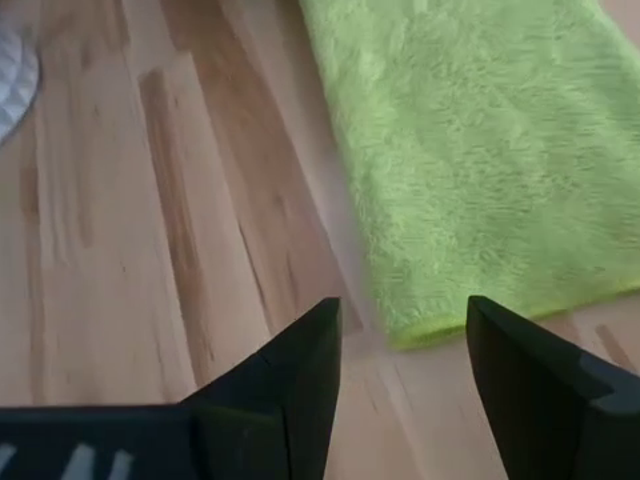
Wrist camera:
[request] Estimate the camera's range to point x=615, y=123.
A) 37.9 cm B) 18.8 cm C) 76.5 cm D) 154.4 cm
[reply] B)
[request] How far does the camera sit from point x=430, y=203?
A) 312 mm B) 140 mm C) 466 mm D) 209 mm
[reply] D)
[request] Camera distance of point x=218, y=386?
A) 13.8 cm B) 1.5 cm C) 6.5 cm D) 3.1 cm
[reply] C)
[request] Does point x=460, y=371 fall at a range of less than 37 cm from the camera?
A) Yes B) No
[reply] A)
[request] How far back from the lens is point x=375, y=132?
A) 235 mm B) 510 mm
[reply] A)
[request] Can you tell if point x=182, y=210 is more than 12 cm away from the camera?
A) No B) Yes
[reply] B)
